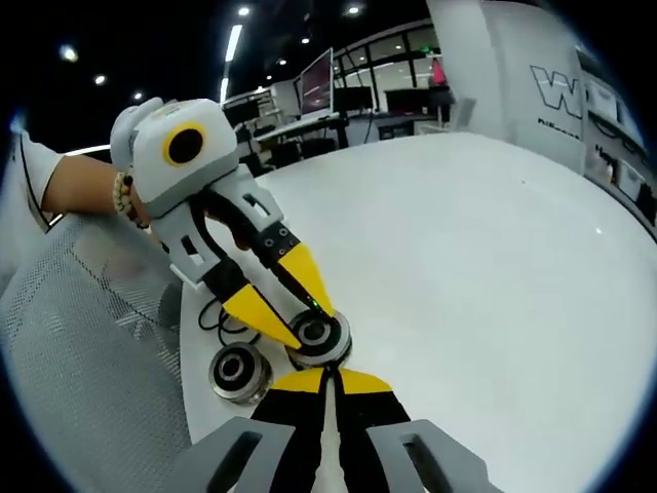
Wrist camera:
**Question:** What's the depth of the spot at (449, 117) in this frame in millimeters? Number only.
**Answer:** 1752

**Question:** As seen in the photo, which lies farther from the camera: the spot at (398, 245) or the spot at (342, 148)?
**Answer:** spot at (342, 148)

**Question:** Tell me the distance from the viewpoint to the spot at (223, 124). [millimeters] Number only.
**Answer:** 102

**Question:** Which is closer to where the photo was taken from, the spot at (276, 96) or the spot at (477, 177)?
**Answer:** spot at (477, 177)

**Question:** How far off is the spot at (474, 245) from whoever took this picture in millimeters? Number only.
**Answer:** 190

**Question:** Tell me the distance between the spot at (342, 148) and the spot at (276, 96). [millimeters] Number only.
**Answer:** 5146

